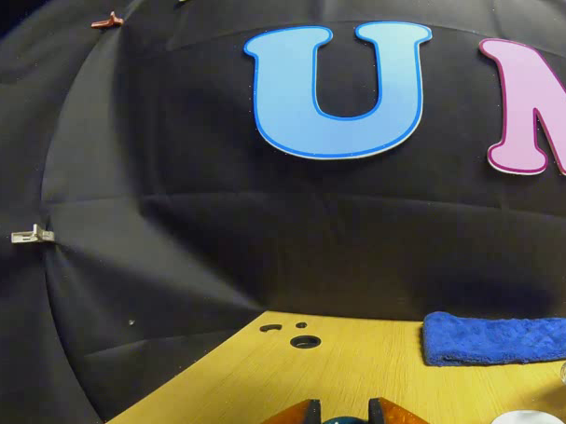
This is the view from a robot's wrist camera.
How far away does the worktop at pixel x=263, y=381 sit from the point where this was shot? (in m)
0.333 meters.
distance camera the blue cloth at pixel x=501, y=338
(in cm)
35.1 centimeters.
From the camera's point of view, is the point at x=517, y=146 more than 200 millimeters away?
Yes.
